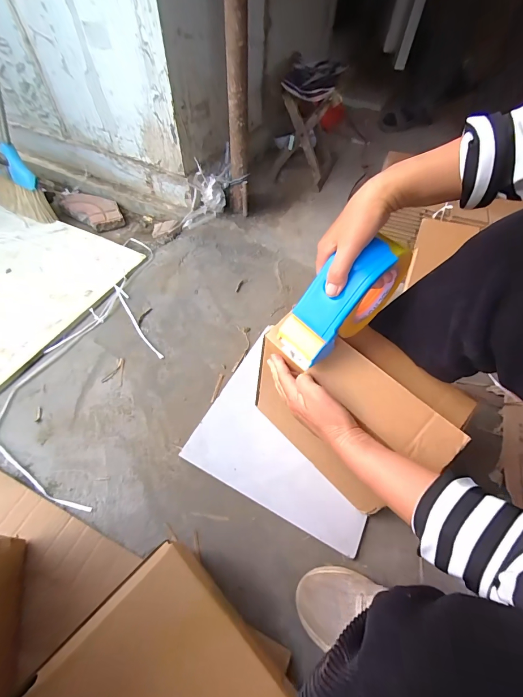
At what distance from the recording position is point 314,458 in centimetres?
56.0

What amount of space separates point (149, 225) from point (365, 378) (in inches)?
35.14

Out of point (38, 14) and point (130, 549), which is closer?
point (130, 549)

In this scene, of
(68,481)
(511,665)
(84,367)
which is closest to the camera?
(511,665)

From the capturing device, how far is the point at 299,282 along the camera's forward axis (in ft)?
2.727

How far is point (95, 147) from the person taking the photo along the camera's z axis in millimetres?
956

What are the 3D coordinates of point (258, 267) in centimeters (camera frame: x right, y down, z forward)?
(-0.7, -22.1, 86.6)

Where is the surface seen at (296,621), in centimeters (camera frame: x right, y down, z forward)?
(5.0, 38.6, 44.7)

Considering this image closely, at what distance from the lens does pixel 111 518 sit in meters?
0.514

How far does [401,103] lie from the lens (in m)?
1.328

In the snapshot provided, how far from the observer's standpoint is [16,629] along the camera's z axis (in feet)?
1.373

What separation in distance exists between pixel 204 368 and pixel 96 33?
78.6 centimetres

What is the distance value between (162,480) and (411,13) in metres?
1.806

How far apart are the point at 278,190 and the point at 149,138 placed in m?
0.415

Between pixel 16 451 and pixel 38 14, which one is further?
pixel 38 14

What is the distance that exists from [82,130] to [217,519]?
110.6cm

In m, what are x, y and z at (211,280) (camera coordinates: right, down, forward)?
(-0.132, -0.179, 0.834)

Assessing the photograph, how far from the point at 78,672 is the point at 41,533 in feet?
0.774

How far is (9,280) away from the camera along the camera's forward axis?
0.816m

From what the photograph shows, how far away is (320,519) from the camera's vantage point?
1.681ft

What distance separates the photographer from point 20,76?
2.919 feet

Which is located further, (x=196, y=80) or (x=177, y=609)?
(x=196, y=80)

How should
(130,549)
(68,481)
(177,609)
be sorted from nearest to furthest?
1. (177,609)
2. (130,549)
3. (68,481)
